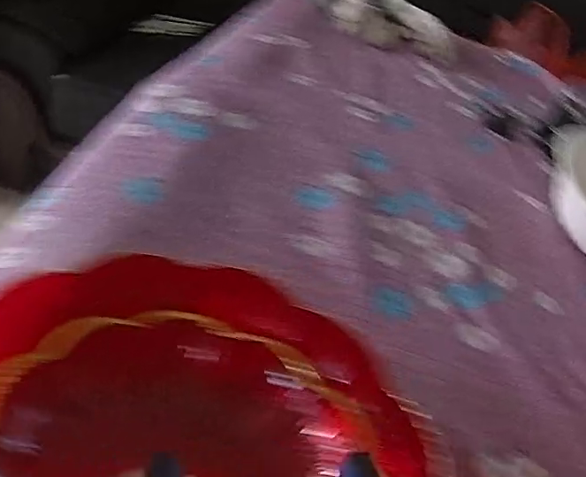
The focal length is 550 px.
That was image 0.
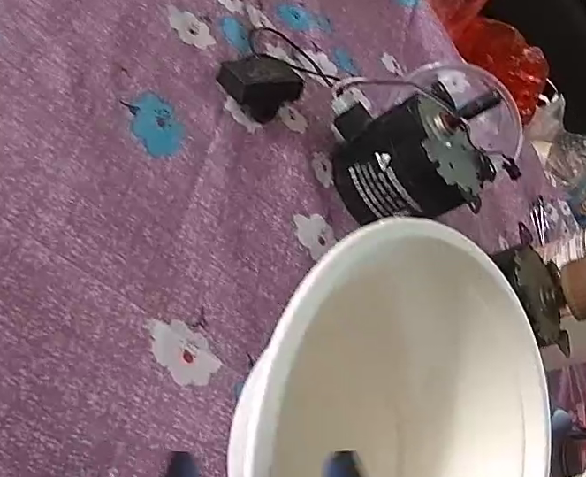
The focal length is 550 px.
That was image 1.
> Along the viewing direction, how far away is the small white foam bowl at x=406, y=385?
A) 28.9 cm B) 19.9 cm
B) 19.9 cm
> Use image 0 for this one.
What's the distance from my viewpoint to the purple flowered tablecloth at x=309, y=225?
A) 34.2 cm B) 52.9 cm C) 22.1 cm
A) 34.2 cm
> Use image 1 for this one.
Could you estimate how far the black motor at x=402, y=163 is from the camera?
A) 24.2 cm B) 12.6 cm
A) 24.2 cm
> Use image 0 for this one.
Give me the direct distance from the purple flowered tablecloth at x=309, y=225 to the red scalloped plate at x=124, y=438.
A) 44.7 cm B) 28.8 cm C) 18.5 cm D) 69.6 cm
C) 18.5 cm
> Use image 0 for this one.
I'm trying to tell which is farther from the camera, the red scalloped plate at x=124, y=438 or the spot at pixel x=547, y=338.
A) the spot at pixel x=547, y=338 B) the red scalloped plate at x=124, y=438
A) the spot at pixel x=547, y=338
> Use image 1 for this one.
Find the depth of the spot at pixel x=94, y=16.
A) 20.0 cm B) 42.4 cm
A) 20.0 cm
